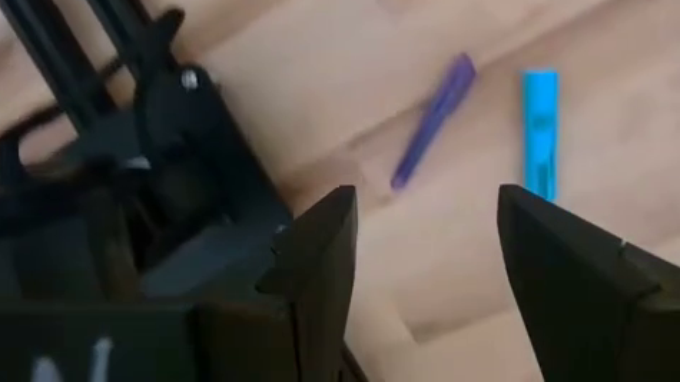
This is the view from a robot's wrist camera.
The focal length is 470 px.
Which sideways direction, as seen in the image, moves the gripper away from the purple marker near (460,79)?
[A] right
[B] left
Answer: B
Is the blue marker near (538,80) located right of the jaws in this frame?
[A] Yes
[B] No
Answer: A
